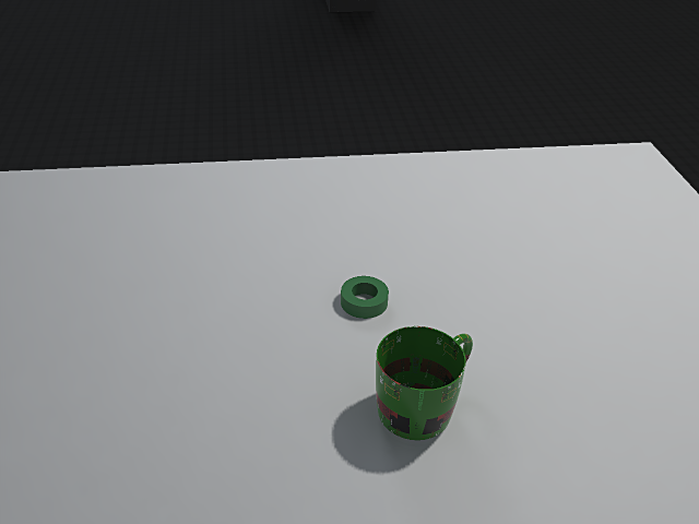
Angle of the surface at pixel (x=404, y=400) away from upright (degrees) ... 2
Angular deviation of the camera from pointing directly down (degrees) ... 52
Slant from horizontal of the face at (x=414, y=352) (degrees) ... 87
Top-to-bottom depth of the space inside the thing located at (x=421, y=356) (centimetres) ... 7.9
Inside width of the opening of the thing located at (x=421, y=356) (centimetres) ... 8.6
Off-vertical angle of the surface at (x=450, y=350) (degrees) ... 1
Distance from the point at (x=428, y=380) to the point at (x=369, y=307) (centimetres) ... 12.6
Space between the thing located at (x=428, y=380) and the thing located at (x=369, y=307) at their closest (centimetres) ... 10.9
